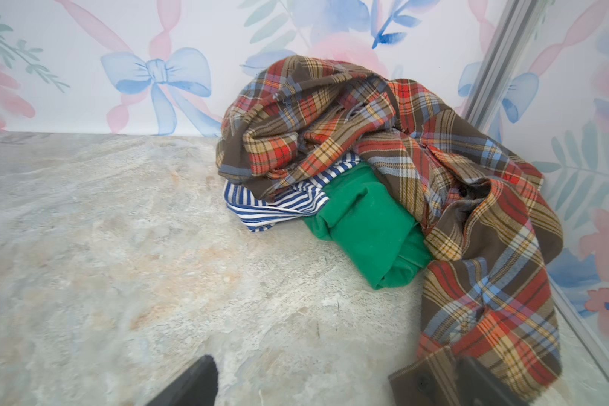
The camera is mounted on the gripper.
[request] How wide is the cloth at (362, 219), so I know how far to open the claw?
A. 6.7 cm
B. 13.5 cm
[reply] A.
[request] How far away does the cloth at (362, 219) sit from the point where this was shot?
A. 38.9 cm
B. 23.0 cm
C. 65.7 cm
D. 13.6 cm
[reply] B.
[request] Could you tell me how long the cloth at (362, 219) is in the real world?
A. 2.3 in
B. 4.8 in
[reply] B.
